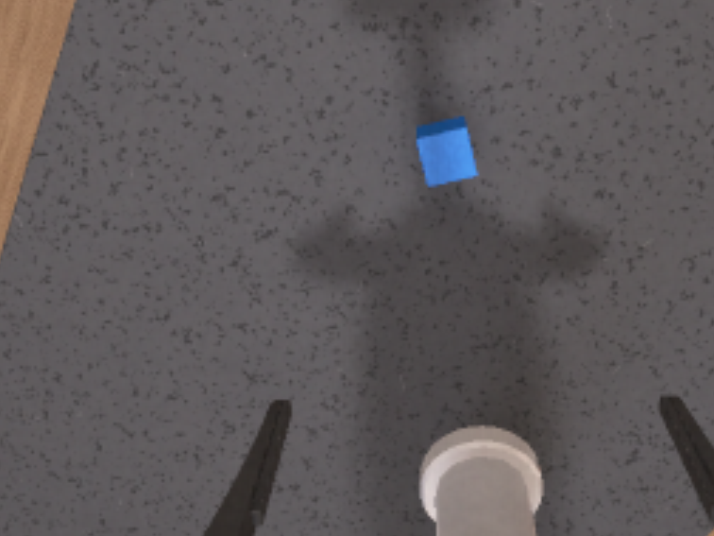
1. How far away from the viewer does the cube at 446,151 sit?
That's 0.407 meters.
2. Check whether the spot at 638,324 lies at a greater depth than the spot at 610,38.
Yes
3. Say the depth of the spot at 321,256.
About 0.475 meters from the camera.
